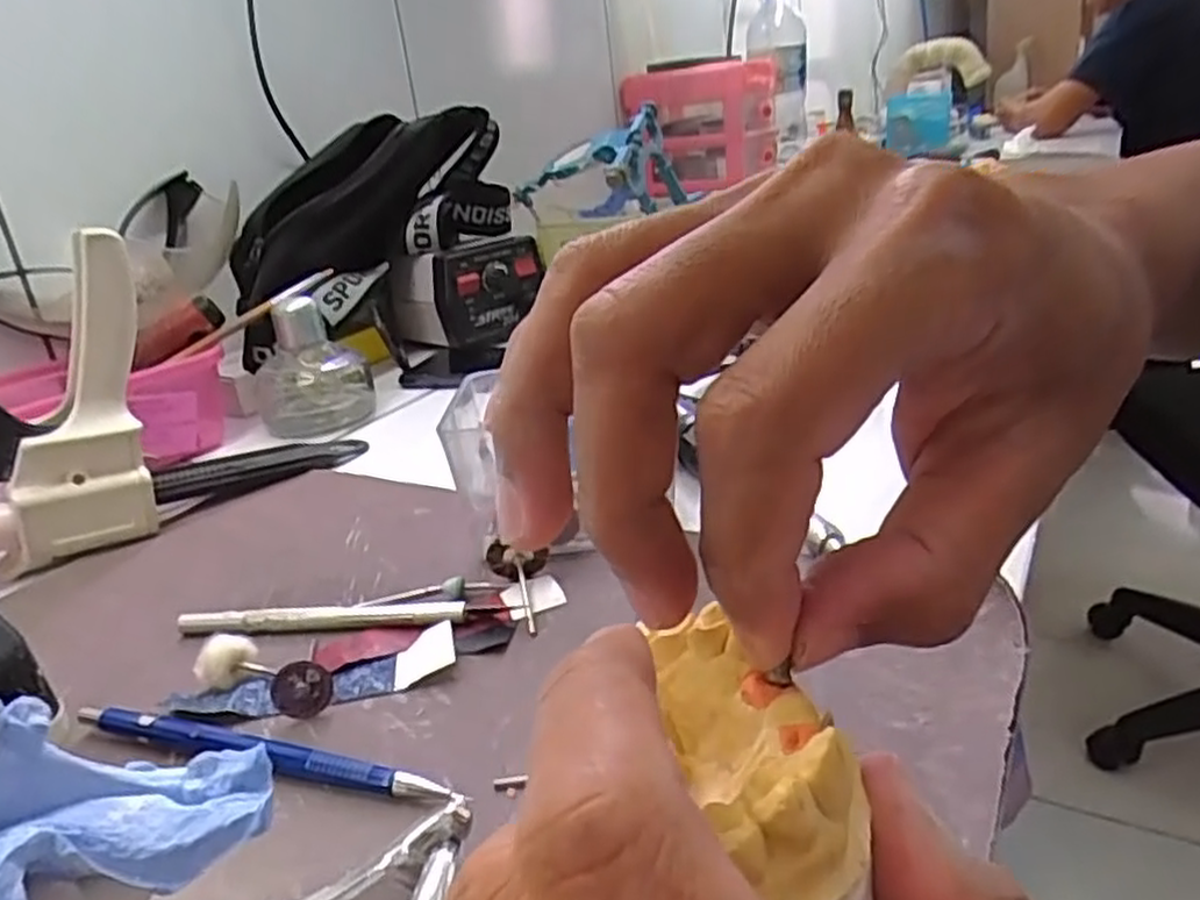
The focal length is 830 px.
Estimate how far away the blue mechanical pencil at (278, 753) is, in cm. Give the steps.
Edge pixels: (83, 709), (451, 798)
Physical size across the view ≈ 11.4 cm
Size in pixels = √((451 − 83)² + (798 − 709)²) = 379 px
Depth = focal length × physical size ÷ size in pixels = 830 × 11.4 ÷ 379 = 25.0 cm
